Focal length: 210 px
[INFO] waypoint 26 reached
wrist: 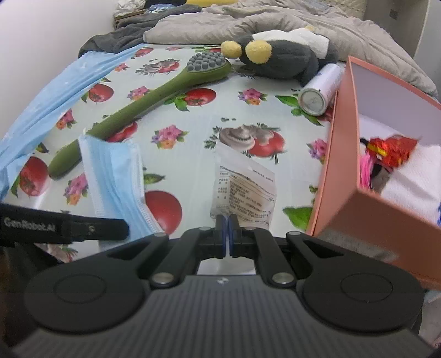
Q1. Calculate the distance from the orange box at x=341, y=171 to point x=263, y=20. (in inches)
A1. Somewhere around 23.2 inches.

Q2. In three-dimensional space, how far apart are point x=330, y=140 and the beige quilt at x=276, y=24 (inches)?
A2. About 19.1 inches.

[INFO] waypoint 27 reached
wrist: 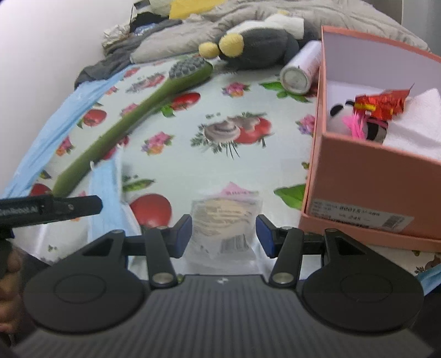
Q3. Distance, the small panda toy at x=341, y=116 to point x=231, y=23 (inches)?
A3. Looks like 21.3 inches.

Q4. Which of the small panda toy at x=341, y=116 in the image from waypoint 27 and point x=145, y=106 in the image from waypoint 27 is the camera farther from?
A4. The more distant is point x=145, y=106 in the image from waypoint 27.

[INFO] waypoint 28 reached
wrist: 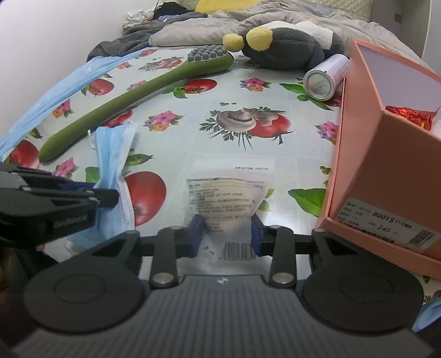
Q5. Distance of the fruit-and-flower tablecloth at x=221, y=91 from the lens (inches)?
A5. 13.5 inches or so.

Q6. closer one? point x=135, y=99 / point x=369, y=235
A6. Point x=369, y=235, I think.

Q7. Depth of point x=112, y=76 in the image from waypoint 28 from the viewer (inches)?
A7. Estimated at 17.2 inches.

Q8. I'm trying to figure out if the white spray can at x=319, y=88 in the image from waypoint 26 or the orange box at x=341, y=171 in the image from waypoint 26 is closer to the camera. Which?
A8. The orange box, it seems.

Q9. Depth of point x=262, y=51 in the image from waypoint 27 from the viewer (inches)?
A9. 13.8 inches.

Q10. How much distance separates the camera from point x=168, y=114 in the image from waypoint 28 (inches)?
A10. Around 11.9 inches.

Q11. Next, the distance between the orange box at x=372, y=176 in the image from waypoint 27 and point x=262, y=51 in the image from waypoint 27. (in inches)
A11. Around 13.7 inches, point to point.

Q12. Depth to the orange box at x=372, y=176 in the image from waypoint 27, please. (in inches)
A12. The camera is 3.9 inches from the orange box at x=372, y=176 in the image from waypoint 27.

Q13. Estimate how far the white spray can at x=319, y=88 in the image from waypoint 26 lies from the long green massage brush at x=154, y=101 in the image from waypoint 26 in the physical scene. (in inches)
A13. They're about 12.3 inches apart.

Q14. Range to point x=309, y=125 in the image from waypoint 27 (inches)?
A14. 11.1 inches or so.

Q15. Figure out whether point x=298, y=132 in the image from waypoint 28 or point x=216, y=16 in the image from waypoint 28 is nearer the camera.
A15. Point x=298, y=132 in the image from waypoint 28 is nearer.

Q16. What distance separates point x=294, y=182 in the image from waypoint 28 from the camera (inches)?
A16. Somewhere near 7.8 inches.

